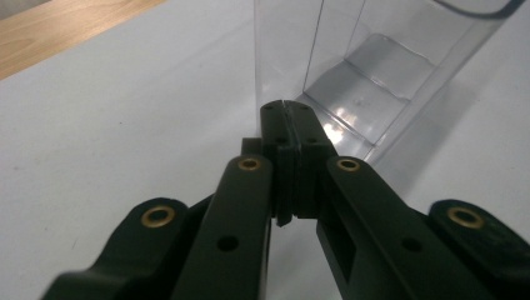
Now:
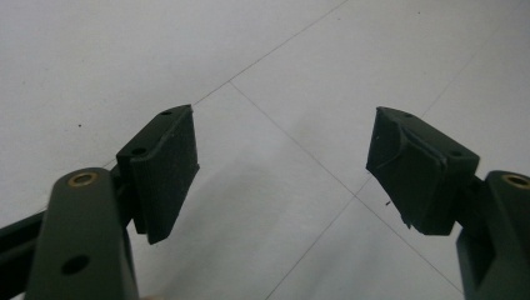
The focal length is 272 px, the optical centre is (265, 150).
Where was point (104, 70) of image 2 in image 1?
out of view
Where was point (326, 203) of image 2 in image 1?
out of view
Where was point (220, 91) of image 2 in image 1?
out of view
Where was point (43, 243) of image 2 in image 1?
on the gripper
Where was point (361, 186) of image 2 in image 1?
out of view
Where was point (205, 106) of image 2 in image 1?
out of view
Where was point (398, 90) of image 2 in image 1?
out of view
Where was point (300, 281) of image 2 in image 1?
out of view
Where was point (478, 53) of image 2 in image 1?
out of view
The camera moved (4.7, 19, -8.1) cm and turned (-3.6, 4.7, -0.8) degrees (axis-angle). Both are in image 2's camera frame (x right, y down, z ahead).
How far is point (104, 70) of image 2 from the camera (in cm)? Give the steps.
Match in image 1: out of view, so can't triangulate
Depth ≈ 15.1 cm
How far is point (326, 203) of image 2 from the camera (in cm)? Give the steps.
Match in image 1: out of view, so can't triangulate
Depth ≈ 13.1 cm
